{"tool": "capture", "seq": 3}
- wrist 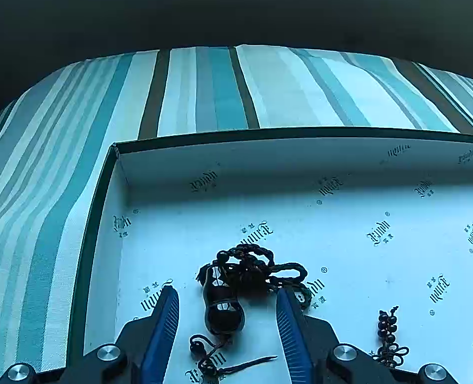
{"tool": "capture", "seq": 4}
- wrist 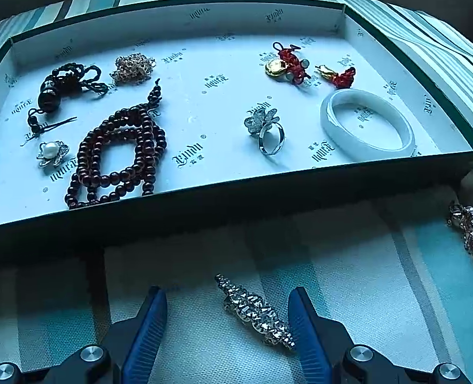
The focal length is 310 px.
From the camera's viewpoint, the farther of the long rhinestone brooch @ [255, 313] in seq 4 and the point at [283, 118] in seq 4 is the point at [283, 118] in seq 4.
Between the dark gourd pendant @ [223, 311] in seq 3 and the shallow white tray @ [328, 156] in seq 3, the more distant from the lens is the shallow white tray.
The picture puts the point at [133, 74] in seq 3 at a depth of thirty-three centimetres.
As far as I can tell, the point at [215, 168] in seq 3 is eighteen centimetres from the camera.
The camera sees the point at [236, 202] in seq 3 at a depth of eighteen centimetres.
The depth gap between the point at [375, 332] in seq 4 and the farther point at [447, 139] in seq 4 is seven centimetres.
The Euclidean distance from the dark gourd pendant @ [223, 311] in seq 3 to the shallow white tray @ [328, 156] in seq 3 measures eleven centimetres.
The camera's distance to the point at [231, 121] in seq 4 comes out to nineteen centimetres.
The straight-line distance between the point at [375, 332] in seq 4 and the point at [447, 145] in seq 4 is fifteen centimetres.
